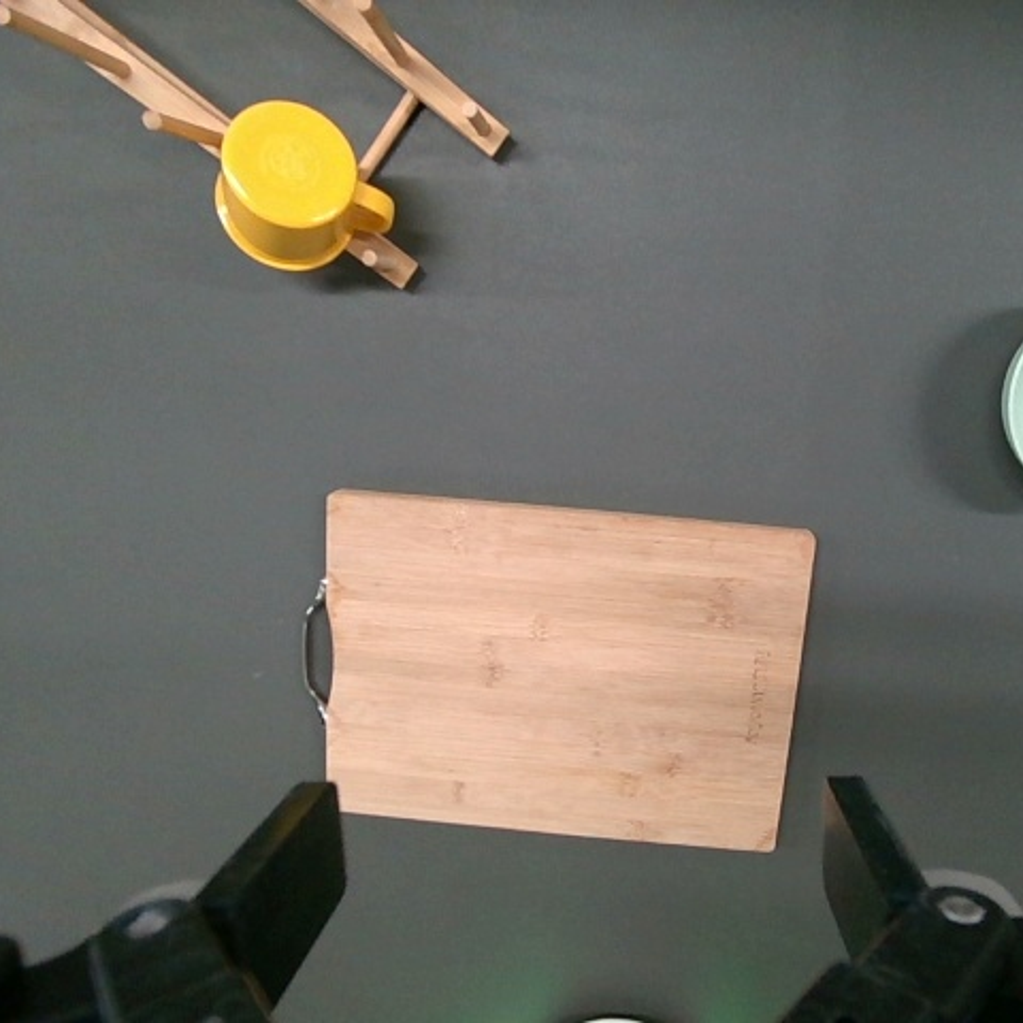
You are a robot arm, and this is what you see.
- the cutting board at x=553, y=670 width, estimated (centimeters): 32.5
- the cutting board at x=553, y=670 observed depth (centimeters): 57.7
